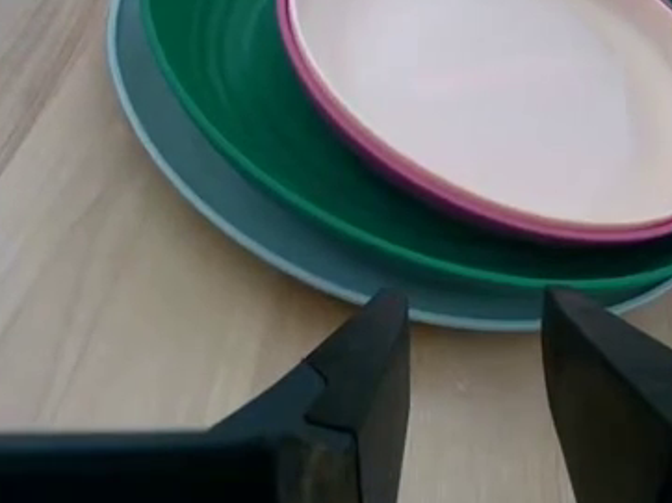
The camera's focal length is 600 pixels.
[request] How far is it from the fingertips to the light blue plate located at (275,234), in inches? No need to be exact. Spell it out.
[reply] Three inches.
